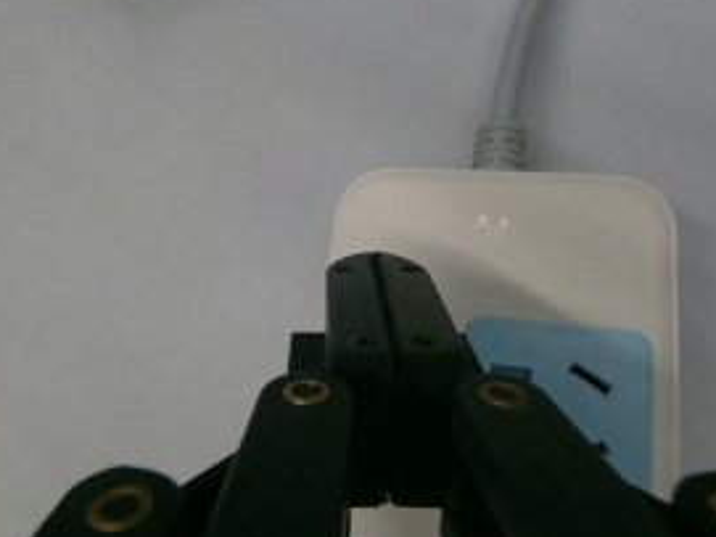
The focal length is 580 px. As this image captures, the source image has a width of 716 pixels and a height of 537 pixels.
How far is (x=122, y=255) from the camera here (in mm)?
173

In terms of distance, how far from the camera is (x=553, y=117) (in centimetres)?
15.8

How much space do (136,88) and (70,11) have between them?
0.05 m

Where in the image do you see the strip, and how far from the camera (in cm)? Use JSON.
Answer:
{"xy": [548, 236], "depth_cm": 12.2}

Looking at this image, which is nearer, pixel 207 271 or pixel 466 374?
pixel 466 374

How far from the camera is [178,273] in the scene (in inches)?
6.60

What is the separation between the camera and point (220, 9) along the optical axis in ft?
0.63

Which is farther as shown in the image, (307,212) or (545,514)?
(307,212)

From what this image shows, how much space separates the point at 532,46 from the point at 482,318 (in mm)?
88

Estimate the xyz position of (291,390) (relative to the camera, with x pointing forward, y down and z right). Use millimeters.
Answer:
(70, 15, -8)

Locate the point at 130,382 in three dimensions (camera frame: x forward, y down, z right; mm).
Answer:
(161, 33, -65)

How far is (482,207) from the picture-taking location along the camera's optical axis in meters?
0.13

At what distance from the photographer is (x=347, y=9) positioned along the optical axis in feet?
0.59

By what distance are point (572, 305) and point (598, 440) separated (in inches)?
1.00

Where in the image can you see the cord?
[527,43]

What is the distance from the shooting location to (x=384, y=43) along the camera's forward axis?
175mm

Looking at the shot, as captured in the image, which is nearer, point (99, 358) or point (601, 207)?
point (601, 207)

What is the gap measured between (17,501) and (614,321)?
16.3 centimetres

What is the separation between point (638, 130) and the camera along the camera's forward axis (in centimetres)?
15.3
